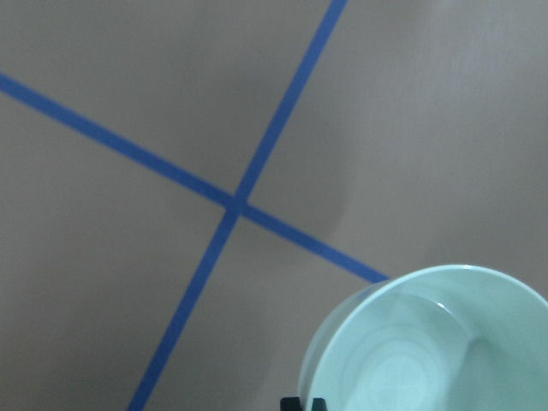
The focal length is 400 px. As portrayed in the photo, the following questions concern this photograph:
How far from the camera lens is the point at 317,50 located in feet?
0.926

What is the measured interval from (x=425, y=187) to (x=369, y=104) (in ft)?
0.253

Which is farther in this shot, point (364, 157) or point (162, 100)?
point (364, 157)

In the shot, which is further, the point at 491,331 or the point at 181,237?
the point at 181,237

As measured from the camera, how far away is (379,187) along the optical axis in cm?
29.8

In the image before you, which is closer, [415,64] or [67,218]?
[67,218]

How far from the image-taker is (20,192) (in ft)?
0.816

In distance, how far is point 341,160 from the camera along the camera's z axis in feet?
0.952

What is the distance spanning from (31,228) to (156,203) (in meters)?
0.078

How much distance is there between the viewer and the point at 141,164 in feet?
0.861

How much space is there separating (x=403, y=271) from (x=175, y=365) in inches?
7.05

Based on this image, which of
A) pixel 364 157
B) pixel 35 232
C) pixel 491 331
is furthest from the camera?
pixel 364 157

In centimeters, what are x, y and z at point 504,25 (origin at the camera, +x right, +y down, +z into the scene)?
(18.2, -14.4, 31.3)

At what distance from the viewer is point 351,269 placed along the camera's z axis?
29.4cm

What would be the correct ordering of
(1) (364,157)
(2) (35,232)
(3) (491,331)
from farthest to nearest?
(1) (364,157) → (2) (35,232) → (3) (491,331)

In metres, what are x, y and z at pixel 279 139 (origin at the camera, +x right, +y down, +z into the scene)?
(0.004, -0.048, 0.281)

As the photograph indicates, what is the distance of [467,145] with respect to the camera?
0.311 metres

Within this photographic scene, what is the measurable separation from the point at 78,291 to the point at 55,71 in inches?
5.54

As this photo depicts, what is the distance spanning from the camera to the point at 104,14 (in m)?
0.253

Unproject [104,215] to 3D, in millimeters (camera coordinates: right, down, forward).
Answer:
(-110, 5, 259)

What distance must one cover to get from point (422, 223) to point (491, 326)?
11.5 cm

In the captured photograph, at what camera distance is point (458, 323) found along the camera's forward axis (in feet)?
0.696

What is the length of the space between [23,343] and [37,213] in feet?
0.275
